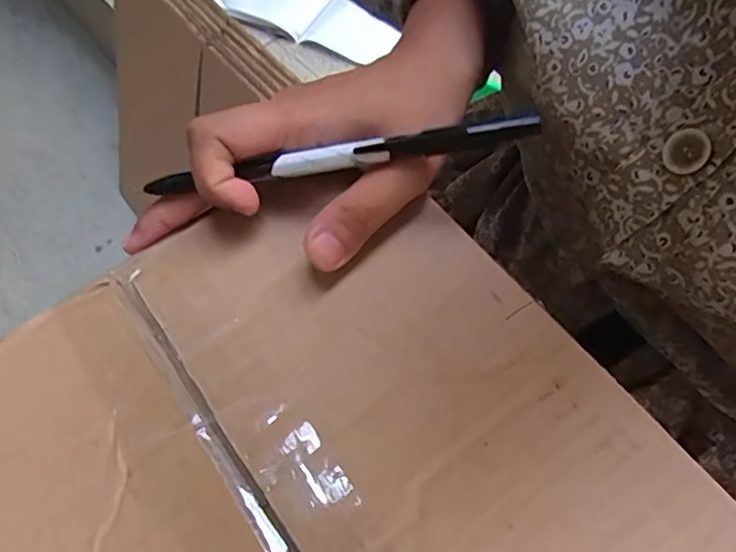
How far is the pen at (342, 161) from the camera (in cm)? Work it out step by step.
Edge pixels: (144, 186), (539, 126)
True span across the line of sight: about 14.8 cm
Apparent span = sqrt((539 - 144)^2 + (186 - 126)^2) = 400 px
Focal length: about 600 px
Depth = focal length * true span / apparent span = 600 * 14.8 / 400 = 22.2 cm
